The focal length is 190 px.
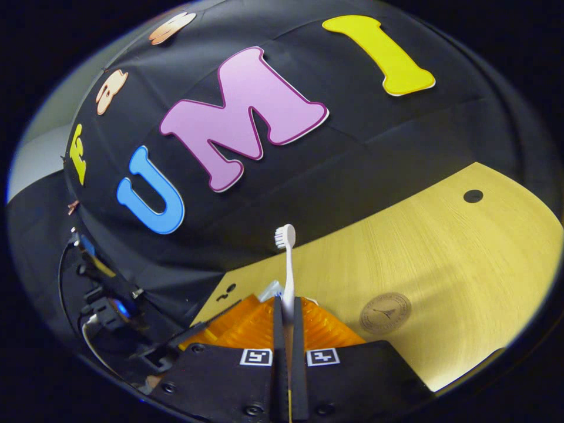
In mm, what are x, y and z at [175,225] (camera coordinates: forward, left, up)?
(598, 381, -54)

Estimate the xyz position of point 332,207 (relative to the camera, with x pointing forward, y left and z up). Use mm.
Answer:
(503, -139, 12)

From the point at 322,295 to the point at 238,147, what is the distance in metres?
0.43

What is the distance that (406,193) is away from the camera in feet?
1.44

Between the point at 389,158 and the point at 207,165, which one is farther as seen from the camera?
the point at 207,165

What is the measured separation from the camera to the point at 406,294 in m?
0.23

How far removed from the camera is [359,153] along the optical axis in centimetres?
40.0

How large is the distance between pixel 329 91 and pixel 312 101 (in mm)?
48

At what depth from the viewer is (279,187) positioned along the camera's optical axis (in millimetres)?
481

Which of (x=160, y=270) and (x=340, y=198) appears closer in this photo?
(x=340, y=198)

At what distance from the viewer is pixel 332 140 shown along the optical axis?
0.39 meters

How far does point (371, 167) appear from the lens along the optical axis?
0.42 meters

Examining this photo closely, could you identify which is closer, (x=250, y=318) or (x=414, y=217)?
(x=250, y=318)

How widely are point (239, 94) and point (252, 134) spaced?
11.6cm

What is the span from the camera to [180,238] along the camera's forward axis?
642mm

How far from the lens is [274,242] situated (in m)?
0.62

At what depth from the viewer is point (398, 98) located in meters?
0.29

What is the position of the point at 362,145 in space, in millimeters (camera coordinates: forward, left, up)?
(388, -188, 174)

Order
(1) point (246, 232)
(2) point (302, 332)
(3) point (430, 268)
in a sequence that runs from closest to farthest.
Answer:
(2) point (302, 332) < (3) point (430, 268) < (1) point (246, 232)

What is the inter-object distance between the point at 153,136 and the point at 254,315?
0.56 meters

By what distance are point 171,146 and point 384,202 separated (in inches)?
24.06

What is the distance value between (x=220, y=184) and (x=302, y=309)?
44.9 cm

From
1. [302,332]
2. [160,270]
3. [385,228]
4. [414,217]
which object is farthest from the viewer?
[160,270]
